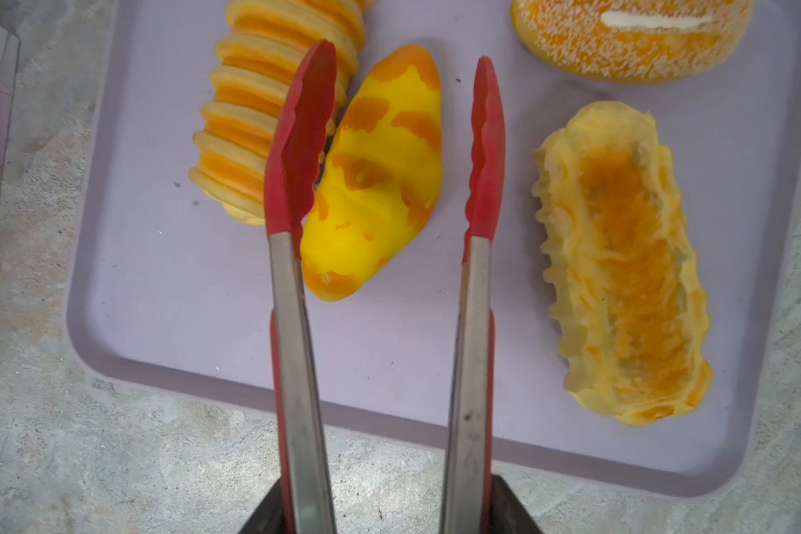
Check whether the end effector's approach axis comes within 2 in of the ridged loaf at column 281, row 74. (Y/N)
N
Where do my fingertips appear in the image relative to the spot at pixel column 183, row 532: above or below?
above
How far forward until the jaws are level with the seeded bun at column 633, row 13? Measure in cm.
13.3
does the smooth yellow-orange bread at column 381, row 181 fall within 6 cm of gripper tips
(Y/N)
N
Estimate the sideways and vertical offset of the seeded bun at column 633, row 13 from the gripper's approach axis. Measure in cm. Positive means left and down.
[-11.2, -11.8]
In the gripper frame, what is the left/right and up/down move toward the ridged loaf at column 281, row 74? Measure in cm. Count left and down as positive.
[4.8, -9.6]
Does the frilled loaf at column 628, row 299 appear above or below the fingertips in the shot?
above
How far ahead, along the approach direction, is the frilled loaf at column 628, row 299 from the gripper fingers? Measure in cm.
8.1
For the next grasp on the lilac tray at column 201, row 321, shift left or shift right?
left
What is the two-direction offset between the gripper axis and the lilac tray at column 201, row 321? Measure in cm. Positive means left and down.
[10.5, 2.2]
